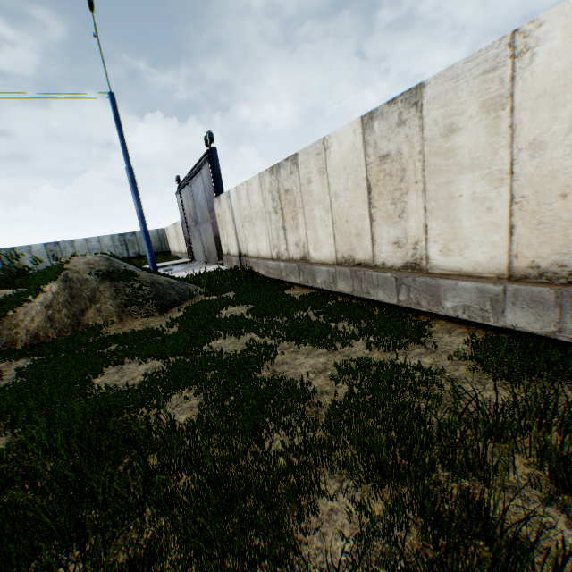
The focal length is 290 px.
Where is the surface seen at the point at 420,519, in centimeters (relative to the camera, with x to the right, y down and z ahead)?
(90, 156, 190)

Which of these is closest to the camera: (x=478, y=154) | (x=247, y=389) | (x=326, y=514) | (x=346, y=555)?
(x=346, y=555)

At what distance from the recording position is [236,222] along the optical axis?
1270 cm

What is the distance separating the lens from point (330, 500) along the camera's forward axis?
209cm

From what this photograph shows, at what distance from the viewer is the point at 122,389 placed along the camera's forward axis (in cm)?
423

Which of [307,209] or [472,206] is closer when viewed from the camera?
[472,206]

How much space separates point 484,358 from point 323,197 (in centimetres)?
492

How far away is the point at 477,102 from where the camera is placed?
3752 mm

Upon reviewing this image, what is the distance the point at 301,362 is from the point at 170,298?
5.89 meters

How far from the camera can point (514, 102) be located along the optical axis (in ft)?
11.2

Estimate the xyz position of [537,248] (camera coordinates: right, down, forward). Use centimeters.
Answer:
(312, -47, 355)

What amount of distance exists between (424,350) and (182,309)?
21.5 feet

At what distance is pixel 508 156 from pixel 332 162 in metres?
3.54

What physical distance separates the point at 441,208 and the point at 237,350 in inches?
160

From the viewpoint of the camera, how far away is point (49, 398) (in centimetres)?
419

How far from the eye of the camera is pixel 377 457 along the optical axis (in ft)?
6.88

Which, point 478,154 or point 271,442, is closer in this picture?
point 271,442

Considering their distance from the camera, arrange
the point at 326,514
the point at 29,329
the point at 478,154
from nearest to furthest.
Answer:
1. the point at 326,514
2. the point at 478,154
3. the point at 29,329

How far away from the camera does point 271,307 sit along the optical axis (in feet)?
22.6

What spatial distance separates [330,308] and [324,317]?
49cm

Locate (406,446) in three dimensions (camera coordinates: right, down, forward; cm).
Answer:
(105, 140, 250)

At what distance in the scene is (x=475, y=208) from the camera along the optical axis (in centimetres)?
406
